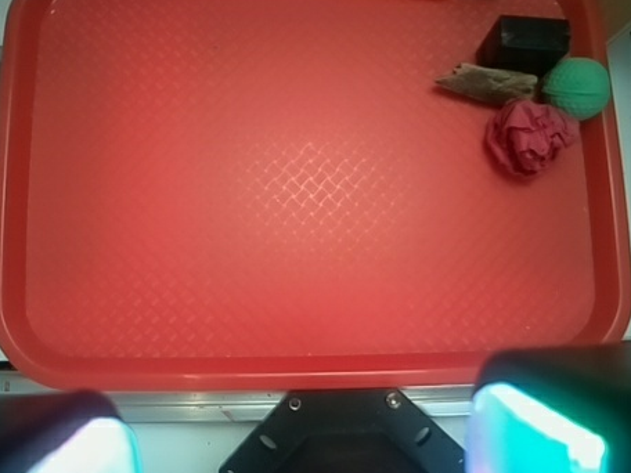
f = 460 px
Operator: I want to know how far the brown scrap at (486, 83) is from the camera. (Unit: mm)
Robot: 301 millimetres
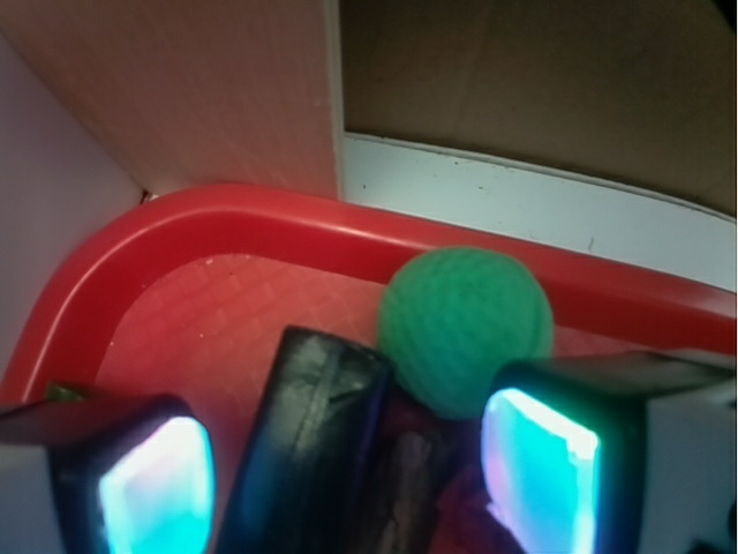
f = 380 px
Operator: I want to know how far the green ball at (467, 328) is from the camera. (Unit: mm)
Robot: 77 millimetres
